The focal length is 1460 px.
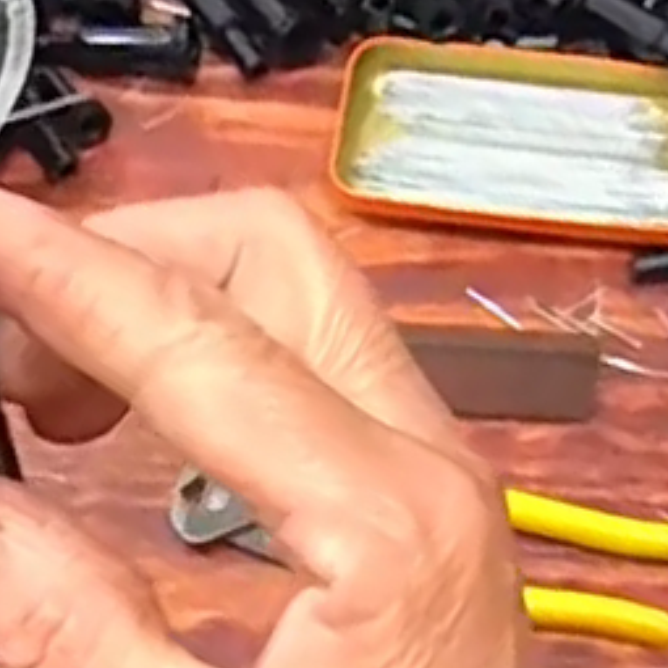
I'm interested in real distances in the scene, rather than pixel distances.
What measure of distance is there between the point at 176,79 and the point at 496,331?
0.174 m

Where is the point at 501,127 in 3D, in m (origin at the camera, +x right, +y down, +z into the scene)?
(0.066, -0.082, 0.573)

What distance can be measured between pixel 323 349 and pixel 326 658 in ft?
0.154

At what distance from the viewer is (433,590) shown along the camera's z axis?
0.655ft

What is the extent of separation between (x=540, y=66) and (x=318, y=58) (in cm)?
9.1

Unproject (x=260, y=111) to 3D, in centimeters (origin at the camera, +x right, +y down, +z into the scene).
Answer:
(-2.9, -9.0, 59.0)

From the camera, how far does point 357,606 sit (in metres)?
0.200

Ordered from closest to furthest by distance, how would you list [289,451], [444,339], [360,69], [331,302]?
[289,451] → [331,302] → [444,339] → [360,69]

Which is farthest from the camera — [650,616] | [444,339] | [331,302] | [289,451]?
[444,339]

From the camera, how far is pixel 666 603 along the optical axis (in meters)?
0.475

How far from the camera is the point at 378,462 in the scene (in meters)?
0.202

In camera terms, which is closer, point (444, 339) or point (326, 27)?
point (444, 339)

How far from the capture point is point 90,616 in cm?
20.4

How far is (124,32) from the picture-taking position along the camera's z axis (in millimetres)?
589

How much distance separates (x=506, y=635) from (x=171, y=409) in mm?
57

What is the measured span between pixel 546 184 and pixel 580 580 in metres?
0.160

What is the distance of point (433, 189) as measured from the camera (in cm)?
55.6

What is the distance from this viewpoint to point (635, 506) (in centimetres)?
49.3

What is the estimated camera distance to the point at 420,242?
1.807 ft

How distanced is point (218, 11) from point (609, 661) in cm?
29.6

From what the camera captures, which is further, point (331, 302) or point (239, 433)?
point (331, 302)

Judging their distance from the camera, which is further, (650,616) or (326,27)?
(326,27)

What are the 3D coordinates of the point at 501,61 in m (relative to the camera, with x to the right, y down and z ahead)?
(0.066, -0.108, 0.573)
